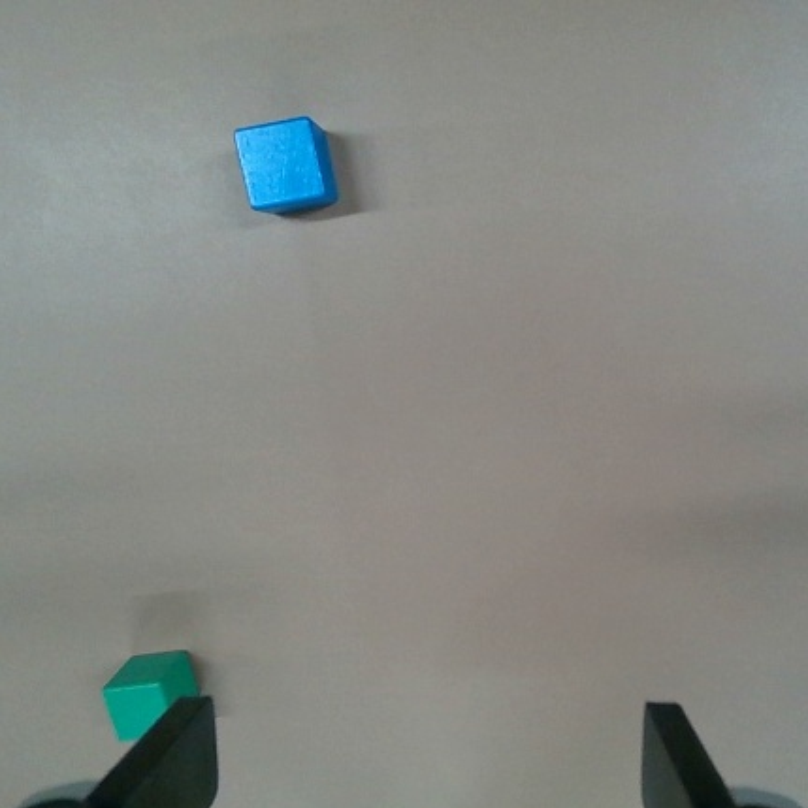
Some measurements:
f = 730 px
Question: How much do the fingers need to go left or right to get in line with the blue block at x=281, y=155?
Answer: Approximately 11.4 cm left.

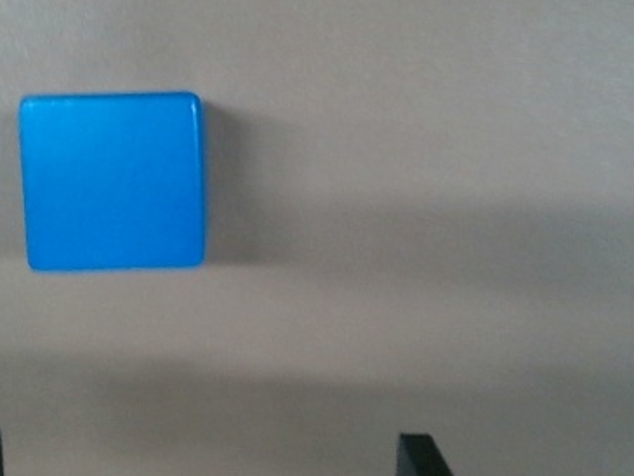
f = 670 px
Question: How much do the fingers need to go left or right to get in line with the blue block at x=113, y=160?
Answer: Approximately 2.6 cm left.

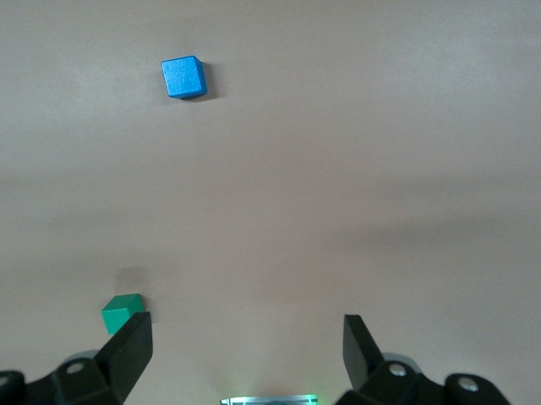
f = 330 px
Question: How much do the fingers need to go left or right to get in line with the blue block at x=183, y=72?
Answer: Approximately 11.3 cm left.

